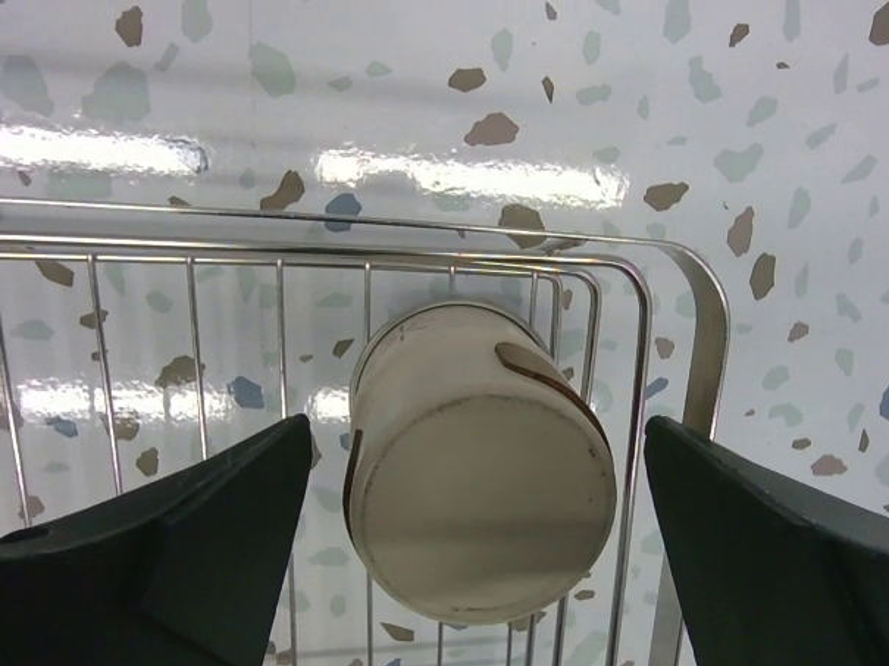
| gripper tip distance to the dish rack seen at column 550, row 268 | 111 mm. |
